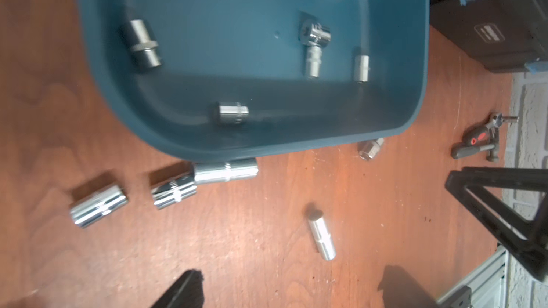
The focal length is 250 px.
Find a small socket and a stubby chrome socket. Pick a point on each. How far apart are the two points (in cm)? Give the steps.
Small socket: at (370, 147), depth ≈ 27.6 cm
Stubby chrome socket: at (137, 35), depth ≈ 14.5 cm
Difference across the image ≈ 18.9 cm
Depth difference = 27.6 - 14.5 = 13.1 cm
Distance = √(difference across the image² + depth difference²) = √(18.9² + 13.1²) = 23.0 cm
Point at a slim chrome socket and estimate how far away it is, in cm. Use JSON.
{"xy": [108, 199], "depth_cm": 14.4}
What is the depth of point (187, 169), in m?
0.181
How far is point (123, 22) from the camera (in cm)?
14.7
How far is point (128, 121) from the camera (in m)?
0.105
